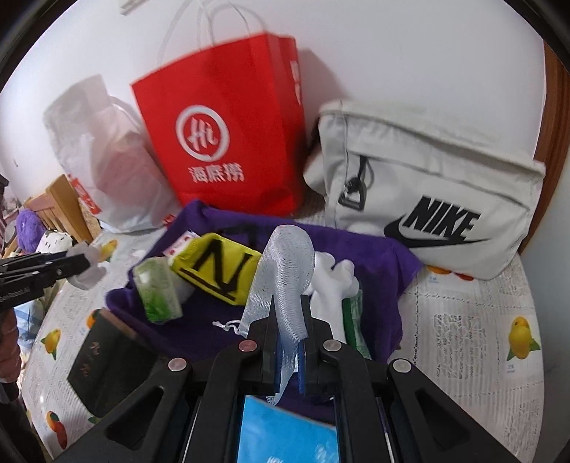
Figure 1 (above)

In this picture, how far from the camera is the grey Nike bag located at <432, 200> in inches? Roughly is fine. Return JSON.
{"estimate_in": 8}

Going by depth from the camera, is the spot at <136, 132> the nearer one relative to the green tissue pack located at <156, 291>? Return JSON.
{"estimate": false}

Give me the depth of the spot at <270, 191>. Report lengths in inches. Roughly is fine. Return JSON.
{"estimate_in": 13}

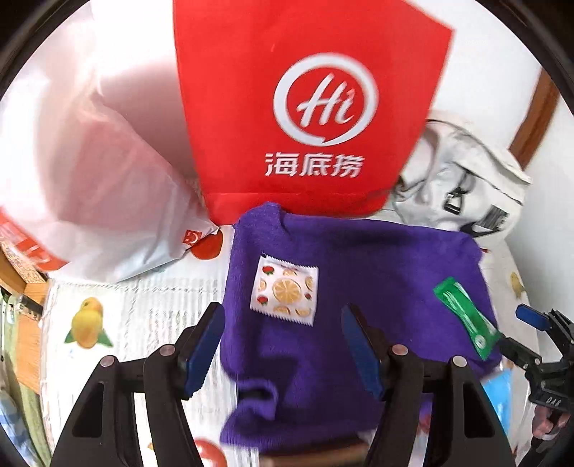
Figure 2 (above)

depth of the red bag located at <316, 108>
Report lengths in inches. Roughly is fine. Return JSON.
{"estimate_in": 6}

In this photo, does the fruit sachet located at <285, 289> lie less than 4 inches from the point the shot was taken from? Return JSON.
{"estimate": false}

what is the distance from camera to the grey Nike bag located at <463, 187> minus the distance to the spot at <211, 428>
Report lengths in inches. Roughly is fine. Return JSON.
{"estimate_in": 3}

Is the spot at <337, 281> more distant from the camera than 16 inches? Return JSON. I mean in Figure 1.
{"estimate": false}

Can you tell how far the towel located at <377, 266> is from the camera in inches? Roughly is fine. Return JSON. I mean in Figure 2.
{"estimate_in": 10}

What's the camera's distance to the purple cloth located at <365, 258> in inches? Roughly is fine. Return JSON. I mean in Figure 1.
{"estimate_in": 10}

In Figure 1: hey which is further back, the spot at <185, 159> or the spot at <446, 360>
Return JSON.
{"estimate": "spot at <185, 159>"}

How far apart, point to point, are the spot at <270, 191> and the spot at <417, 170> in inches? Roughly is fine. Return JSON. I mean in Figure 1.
{"estimate_in": 8}

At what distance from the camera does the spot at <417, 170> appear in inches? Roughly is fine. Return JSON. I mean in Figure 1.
{"estimate_in": 8}

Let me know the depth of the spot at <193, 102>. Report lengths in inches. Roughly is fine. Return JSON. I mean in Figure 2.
{"estimate_in": 5}

